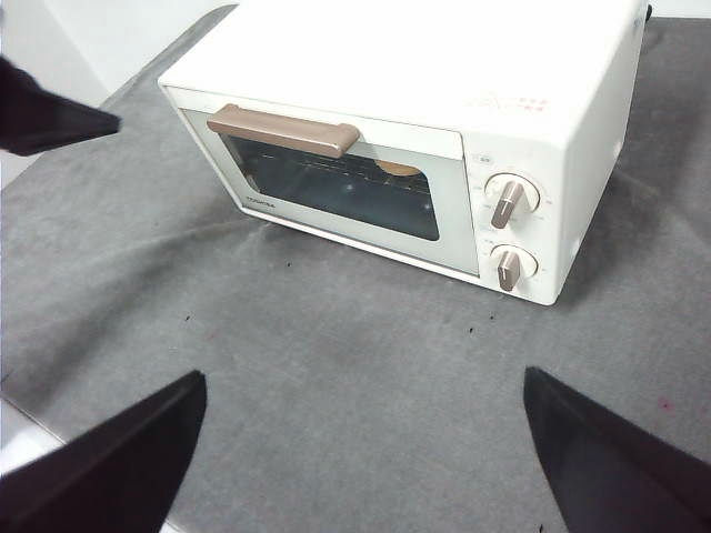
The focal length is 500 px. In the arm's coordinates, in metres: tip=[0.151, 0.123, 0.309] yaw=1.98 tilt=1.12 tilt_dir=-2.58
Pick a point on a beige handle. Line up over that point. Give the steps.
Beige handle: pixel (297, 133)
Where the gripper would land: below the picture
Offset right in the picture: about -0.079 m
Offset up in the picture: about 0.262 m
Picture right, in the arm's axes = (cos(yaw), sin(yaw)) = (cos(1.98), sin(1.98)) = (-0.398, 0.917)
Picture up, in the arm's axes = (-sin(yaw), cos(yaw)) = (-0.917, -0.398)
Move = offset right * picture right + offset up * picture up = -0.079 * (-0.398, 0.917) + 0.262 * (-0.917, -0.398) = (-0.209, -0.177) m
Target = tip + move = (0.151, 0.123) + (-0.209, -0.177) = (-0.058, -0.054) m
Length of the move = sqrt((-0.209)^2 + (-0.177)^2) = 0.274 m
Lined up before the move (within 0.02 m)? 0.274 >= 0.02, so no
